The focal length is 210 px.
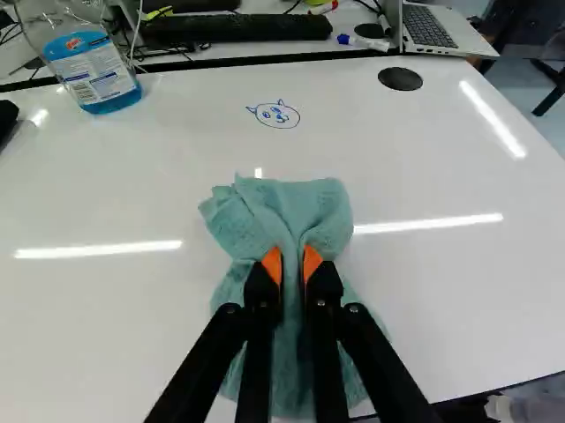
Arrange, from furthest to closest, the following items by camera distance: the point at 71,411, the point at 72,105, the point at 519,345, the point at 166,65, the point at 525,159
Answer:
1. the point at 166,65
2. the point at 72,105
3. the point at 525,159
4. the point at 519,345
5. the point at 71,411

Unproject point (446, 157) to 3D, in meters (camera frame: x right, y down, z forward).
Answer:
(0.242, -0.097, 0.325)

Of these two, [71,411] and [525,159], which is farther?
[525,159]

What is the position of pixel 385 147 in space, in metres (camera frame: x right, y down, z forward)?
(0.152, -0.115, 0.337)

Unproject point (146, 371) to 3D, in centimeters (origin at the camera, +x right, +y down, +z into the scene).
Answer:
(-13.4, 14.3, 19.3)

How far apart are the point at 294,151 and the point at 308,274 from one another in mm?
234

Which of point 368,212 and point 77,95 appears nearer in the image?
point 368,212

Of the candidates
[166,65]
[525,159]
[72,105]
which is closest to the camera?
[525,159]

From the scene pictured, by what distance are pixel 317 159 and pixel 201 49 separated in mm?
424

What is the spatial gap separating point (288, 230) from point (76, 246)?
10.95 inches

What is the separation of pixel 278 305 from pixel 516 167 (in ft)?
1.382

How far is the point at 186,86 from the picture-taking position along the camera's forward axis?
0.424 meters

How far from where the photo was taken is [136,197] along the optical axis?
29.1 centimetres

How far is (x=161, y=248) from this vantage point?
25.4 cm

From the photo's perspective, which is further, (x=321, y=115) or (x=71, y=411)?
(x=321, y=115)

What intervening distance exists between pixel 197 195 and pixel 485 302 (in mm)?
367

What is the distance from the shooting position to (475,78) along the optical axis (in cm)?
43.3

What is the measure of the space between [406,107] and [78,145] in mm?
577

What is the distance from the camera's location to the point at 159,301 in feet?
0.735

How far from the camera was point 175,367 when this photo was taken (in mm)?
195

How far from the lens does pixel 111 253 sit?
0.251 meters

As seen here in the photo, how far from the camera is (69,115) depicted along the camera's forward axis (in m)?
0.382

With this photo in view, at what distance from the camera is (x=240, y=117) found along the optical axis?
37.4 cm
